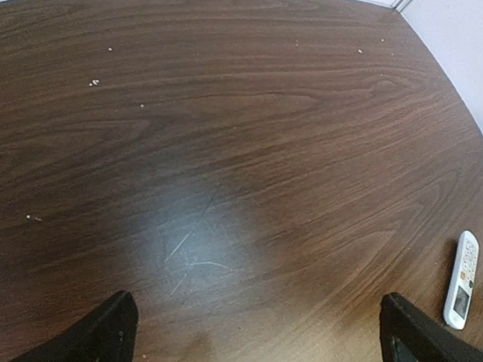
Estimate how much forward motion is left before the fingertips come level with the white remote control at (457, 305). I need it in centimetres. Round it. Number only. 12
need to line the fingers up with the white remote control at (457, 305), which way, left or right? right
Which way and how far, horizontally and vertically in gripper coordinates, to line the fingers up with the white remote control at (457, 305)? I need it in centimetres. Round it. 25 to the right; 20 down
